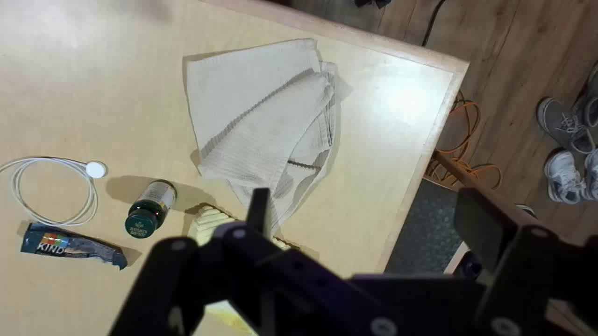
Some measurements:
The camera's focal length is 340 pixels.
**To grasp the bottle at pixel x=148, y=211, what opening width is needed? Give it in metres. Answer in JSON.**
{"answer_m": 0.047}

